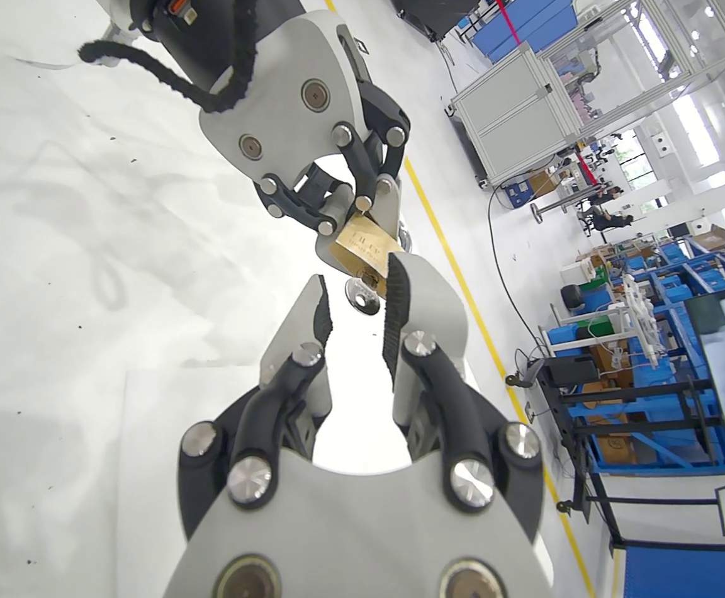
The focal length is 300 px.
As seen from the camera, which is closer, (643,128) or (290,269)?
(290,269)

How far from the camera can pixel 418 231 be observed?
1821 mm

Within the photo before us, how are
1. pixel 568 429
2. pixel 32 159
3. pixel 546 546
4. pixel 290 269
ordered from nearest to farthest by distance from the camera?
pixel 32 159 < pixel 290 269 < pixel 546 546 < pixel 568 429

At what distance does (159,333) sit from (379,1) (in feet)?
12.445

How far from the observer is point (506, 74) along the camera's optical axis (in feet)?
7.961

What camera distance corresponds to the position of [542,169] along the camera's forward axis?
118.37 inches

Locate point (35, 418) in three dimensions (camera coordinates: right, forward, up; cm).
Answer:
(-19.2, 15.7, -7.2)

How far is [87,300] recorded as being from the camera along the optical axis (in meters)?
0.188

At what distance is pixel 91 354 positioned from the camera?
18.3cm

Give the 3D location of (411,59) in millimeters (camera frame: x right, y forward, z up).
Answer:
(482, 2646, 2282)

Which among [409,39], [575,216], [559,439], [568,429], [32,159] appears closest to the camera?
[32,159]

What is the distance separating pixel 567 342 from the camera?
263.1 cm

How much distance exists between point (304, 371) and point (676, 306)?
14.696ft

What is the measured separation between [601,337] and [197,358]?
304.1 cm

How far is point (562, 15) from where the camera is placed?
16.283 ft

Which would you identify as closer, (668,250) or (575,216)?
(668,250)

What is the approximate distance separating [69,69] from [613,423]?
122.57 inches

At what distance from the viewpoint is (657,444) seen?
6.992ft

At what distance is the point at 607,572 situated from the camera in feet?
7.725

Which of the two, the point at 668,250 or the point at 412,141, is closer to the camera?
the point at 412,141

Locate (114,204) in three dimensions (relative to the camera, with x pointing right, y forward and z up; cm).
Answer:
(-19.2, 21.1, 7.3)

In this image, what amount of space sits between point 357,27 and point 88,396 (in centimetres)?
288.2

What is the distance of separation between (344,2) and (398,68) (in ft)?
2.140
